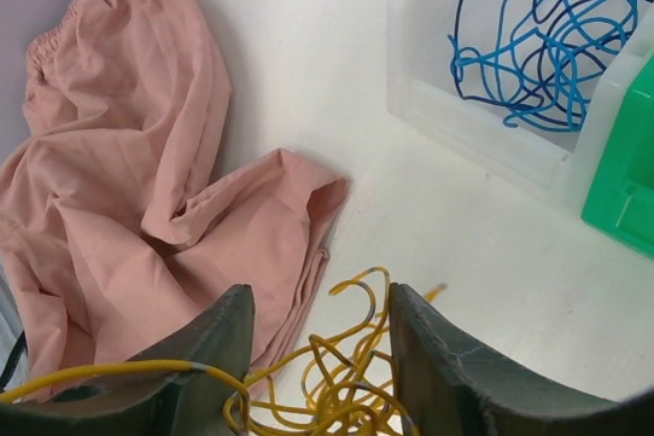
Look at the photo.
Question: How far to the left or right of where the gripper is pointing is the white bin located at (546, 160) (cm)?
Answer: 9.8 centimeters right.

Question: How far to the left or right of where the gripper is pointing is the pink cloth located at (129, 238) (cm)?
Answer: 14.3 centimeters left.

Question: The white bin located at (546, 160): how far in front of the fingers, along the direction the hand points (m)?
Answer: 0.087 meters.

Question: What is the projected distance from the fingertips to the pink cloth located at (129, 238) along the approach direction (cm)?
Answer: 15.9 centimeters.

